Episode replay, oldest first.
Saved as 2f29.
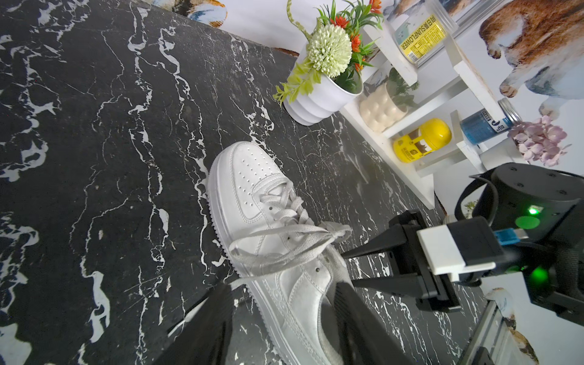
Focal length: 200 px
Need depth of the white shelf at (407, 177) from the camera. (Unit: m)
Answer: Roughly 0.570 m.
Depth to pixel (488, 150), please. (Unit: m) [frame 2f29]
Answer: The depth is 0.456 m.
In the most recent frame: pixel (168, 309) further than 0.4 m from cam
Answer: nope
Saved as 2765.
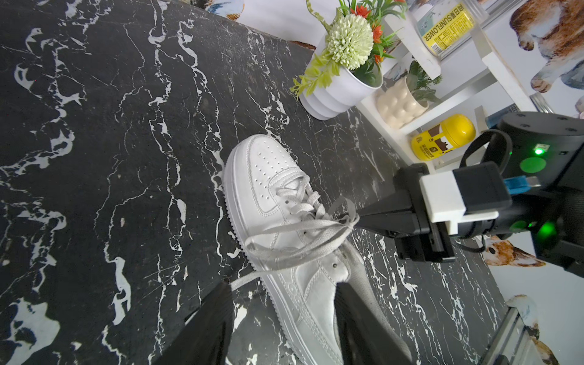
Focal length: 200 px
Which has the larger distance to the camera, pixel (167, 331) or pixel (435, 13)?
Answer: Pixel (435, 13) is farther.
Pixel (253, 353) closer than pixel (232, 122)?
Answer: yep
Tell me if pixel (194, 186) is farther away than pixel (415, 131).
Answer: nope
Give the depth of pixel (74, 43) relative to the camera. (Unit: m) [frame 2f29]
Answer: 0.248 m, roughly.
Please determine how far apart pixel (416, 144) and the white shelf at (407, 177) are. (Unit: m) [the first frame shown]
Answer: Close to 0.091 m.
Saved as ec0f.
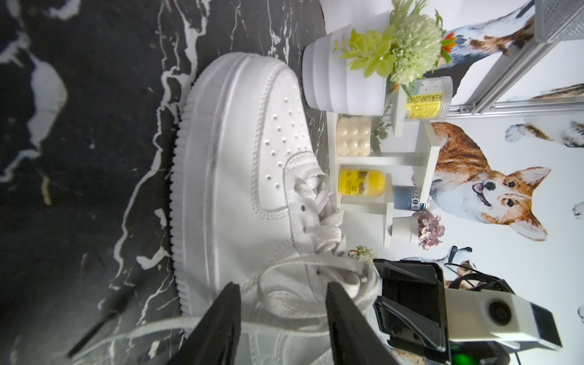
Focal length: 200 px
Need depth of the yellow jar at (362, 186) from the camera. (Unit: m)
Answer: It's 0.563 m away.
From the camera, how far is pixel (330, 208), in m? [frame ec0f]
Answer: It's roughly 0.145 m from the lens.
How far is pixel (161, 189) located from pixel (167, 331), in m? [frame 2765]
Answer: They're about 0.132 m apart.
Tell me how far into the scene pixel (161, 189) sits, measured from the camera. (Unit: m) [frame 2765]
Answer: 0.229 m or so.
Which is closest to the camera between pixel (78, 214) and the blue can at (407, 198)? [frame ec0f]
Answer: Going with pixel (78, 214).
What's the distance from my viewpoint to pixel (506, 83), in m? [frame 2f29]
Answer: Its depth is about 0.560 m.
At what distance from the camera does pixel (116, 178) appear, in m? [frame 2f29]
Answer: Around 0.219 m.
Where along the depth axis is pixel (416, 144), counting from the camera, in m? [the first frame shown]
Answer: It's 0.527 m away.
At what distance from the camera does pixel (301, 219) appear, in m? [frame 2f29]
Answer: About 0.219 m.
